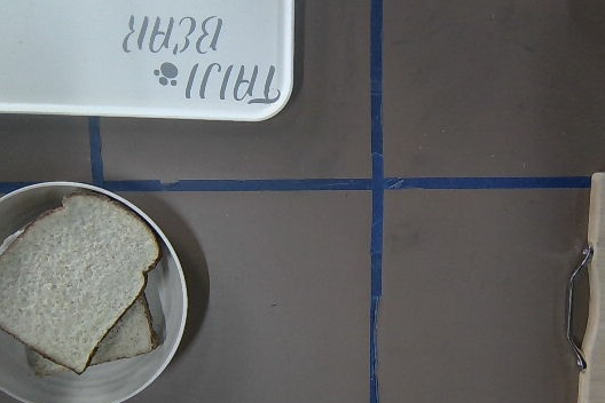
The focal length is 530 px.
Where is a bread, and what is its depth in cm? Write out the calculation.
Pixel: (70, 275)
Endpoints: (20, 339), (121, 206)
Apparent span = √((121 - 20)² + (339 - 206)²) = 167 px
Real span ≈ 13.4 cm
Distance from the camera = focal length × real span / apparent span = 530 × 13.4 / 167 = 42.5 cm
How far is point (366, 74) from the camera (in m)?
0.456
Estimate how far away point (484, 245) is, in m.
0.477
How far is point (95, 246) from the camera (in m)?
0.445
